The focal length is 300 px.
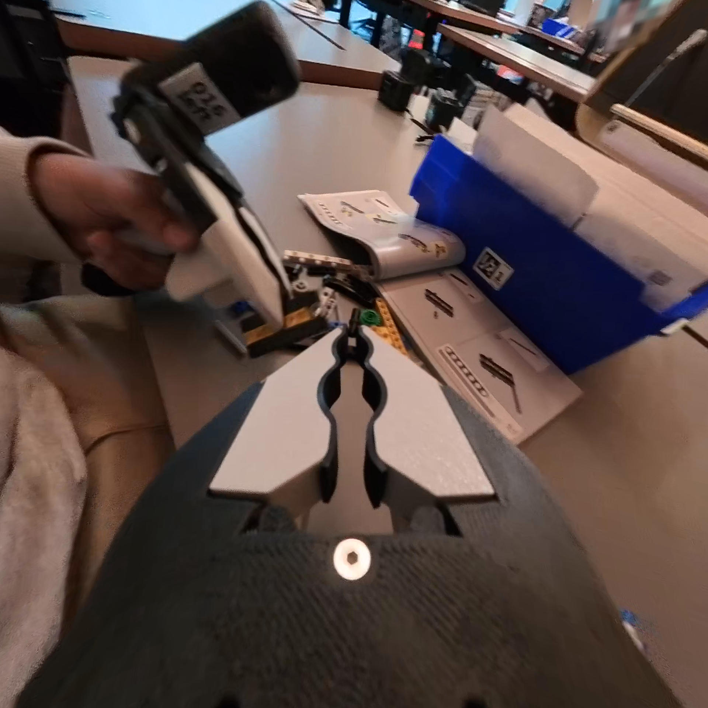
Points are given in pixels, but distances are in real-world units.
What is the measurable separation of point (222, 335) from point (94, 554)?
0.485 feet

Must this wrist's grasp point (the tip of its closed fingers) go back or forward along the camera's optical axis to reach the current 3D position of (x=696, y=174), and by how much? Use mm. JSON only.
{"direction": "forward", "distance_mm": 142}

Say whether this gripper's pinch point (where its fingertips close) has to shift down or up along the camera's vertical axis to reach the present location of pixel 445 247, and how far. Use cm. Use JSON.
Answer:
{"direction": "up", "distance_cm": 10.2}

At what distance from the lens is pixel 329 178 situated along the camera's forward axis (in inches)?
16.43

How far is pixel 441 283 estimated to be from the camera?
0.33 meters

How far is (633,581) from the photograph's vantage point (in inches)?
7.65

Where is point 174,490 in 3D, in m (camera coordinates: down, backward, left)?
(0.029, -0.064, 0.039)

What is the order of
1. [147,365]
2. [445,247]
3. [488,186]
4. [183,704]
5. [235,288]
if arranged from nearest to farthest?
[183,704]
[235,288]
[147,365]
[488,186]
[445,247]

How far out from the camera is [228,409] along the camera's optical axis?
0.278 ft

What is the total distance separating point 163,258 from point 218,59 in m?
0.12

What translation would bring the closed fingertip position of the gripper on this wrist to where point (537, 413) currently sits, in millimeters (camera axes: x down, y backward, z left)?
(65, -100, -156)

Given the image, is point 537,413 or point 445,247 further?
point 445,247

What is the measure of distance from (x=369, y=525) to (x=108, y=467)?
0.540 feet

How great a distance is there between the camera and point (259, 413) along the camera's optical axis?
83mm

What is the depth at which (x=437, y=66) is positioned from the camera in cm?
201.1

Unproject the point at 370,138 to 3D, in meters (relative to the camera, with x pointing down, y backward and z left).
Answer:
(-0.389, -0.535, -0.029)

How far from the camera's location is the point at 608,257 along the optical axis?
0.23 m

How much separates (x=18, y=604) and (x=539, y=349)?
0.39 m

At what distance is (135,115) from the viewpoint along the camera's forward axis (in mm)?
155

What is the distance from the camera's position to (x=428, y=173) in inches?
13.58

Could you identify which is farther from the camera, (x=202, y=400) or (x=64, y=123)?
(x=64, y=123)

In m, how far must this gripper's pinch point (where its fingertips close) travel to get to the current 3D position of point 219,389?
0.12

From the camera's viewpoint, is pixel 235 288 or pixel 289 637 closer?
pixel 289 637

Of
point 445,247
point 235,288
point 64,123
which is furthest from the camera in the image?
point 64,123

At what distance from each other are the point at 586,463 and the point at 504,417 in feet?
0.24

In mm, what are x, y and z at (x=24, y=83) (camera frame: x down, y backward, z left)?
(-549, -603, 669)

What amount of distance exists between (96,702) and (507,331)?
0.34m
